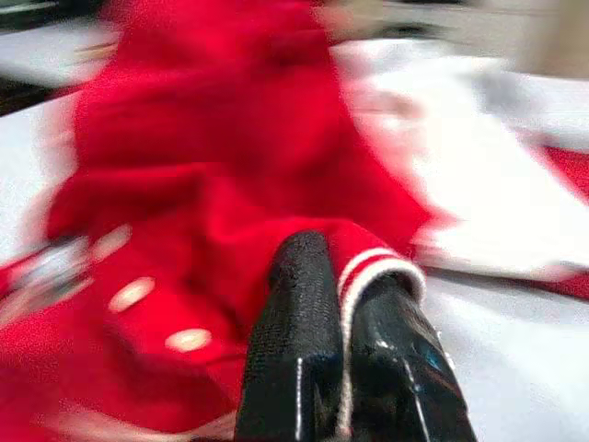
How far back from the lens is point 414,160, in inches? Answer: That's 10 inches.
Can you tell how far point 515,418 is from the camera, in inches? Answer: 6 inches or so.
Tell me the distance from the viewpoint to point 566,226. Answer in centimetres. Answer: I'd estimate 21 centimetres.
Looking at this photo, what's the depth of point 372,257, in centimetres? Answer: The depth is 7 centimetres.
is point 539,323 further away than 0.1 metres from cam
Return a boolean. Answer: true
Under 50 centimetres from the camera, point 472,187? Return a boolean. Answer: true
